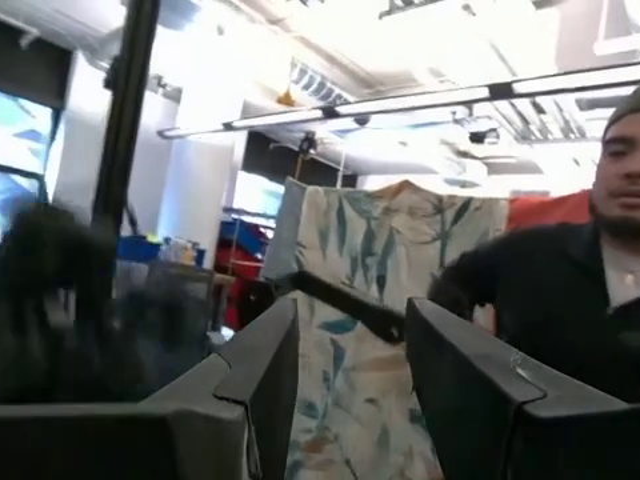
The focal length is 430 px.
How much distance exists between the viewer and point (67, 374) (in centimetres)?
26.1

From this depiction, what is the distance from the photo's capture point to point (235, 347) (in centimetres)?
7.6

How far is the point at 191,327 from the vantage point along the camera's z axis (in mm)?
305

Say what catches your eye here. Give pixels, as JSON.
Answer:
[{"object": "leaf-print cloth", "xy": [375, 294]}, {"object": "person", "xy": [628, 267]}]

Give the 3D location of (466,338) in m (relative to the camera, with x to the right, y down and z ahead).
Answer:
(0.027, 0.018, 0.081)

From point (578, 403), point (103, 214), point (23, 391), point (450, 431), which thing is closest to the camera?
point (578, 403)

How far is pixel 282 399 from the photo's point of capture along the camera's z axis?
7.9cm

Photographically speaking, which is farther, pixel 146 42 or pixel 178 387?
pixel 146 42

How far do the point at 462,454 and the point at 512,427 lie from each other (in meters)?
0.020

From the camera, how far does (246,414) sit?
0.057m

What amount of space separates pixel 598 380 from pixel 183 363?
55.5 cm

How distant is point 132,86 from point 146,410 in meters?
0.647

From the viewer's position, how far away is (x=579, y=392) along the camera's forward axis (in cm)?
6.1

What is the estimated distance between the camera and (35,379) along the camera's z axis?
9.78 inches

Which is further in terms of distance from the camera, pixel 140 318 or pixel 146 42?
pixel 146 42

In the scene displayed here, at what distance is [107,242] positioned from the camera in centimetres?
31.7

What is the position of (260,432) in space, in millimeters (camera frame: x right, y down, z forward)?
(-9, 29, 64)
